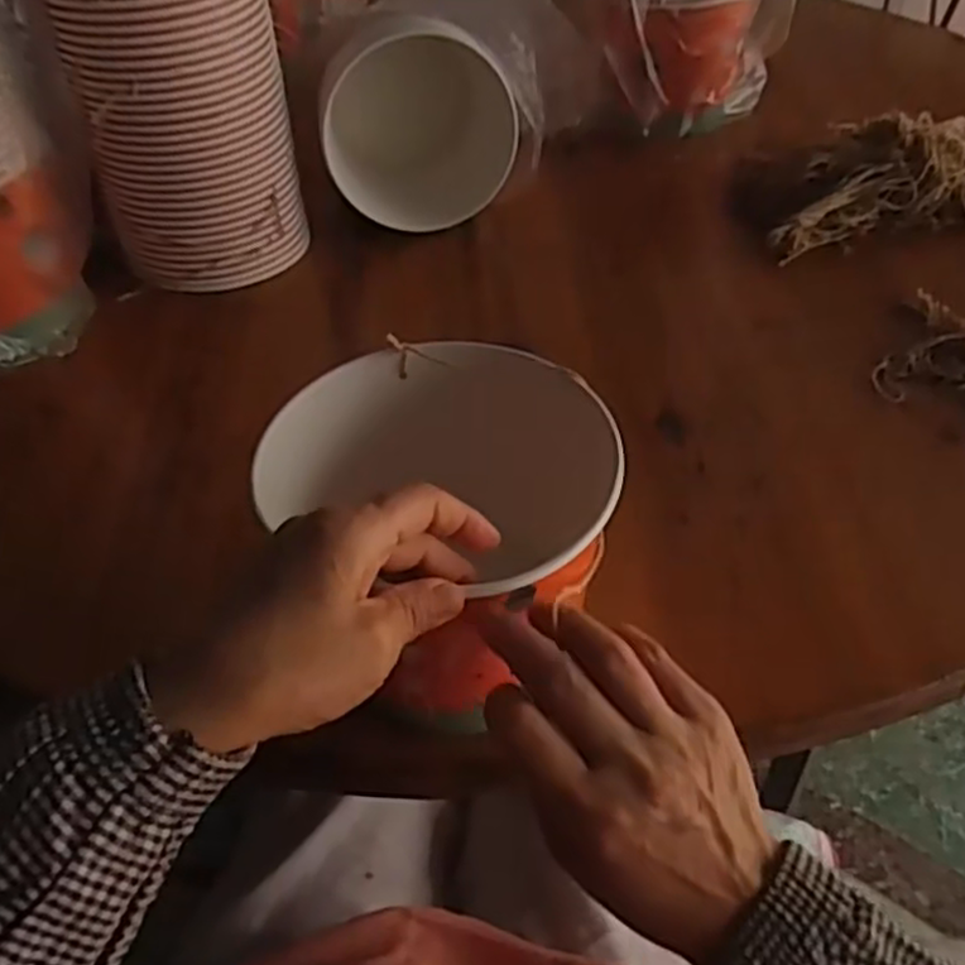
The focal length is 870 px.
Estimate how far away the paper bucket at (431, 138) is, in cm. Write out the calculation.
Edge pixels: (422, 19), (422, 232)
Actual span ≈ 19.4 cm
Span in pixels = 232 - 19 = 213 px
Distance = focal length × actual span / span in pixels = 870 × 19.4 / 213 = 79.2 cm
